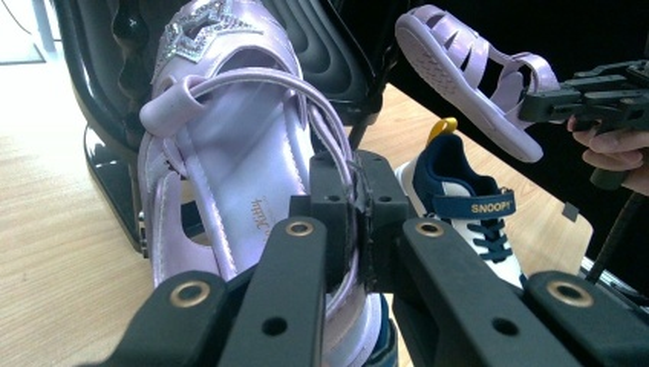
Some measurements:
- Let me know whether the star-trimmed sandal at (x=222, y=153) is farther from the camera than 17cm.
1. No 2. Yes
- 1
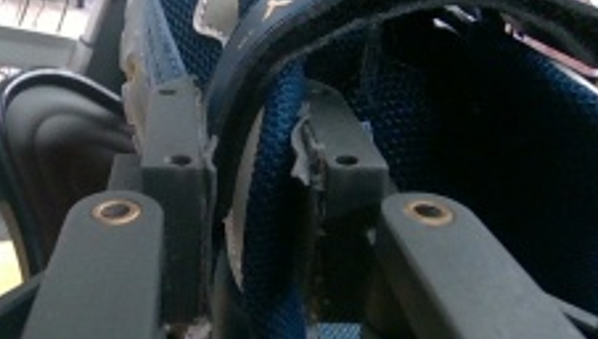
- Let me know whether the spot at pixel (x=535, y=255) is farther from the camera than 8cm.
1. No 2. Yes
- 2
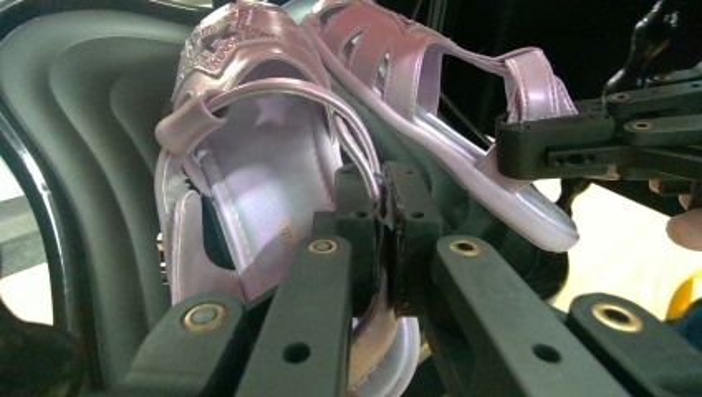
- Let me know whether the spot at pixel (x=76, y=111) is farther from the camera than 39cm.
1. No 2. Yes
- 1
